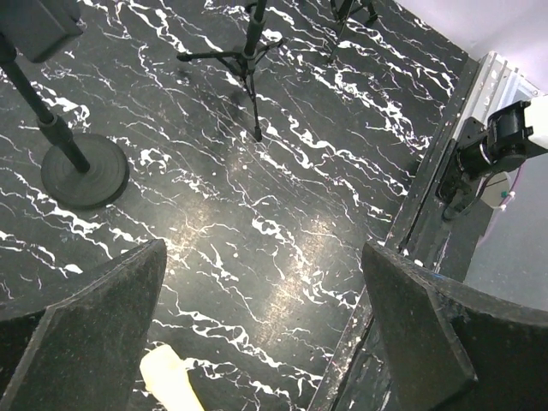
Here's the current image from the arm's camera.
The camera is separated from pixel (x=455, y=216) by 58.8cm.
The additional distance from the camera to pixel (x=360, y=222), beyond pixel (x=48, y=356), is 47.6cm.
The z-distance from the camera to pixel (x=426, y=15) is 69.8cm.
Looking through the camera, pixel (x=102, y=62) is about 51.0cm away.
The 3D distance between pixel (x=426, y=15) and pixel (x=54, y=21) comes to 74.1cm.
Measured from the camera, the farther of pixel (x=54, y=21) and pixel (x=211, y=122) is pixel (x=211, y=122).
